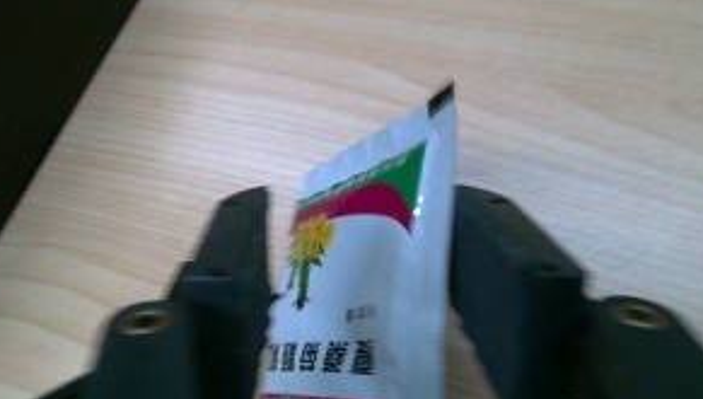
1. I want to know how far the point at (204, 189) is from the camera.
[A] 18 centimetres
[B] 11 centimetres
[A] 18 centimetres
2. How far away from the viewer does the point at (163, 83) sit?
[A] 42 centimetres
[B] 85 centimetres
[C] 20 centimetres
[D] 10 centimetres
[C] 20 centimetres
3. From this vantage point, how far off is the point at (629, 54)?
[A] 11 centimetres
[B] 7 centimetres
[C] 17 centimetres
[C] 17 centimetres
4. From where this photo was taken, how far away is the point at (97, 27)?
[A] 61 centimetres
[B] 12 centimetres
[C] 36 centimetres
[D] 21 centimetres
[D] 21 centimetres
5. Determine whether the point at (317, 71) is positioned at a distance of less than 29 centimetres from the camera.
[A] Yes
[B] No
[A] Yes
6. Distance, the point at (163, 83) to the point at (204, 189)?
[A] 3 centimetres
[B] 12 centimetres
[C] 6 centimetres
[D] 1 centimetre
[C] 6 centimetres
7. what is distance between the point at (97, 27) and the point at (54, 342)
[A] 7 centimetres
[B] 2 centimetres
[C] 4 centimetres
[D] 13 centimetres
[D] 13 centimetres
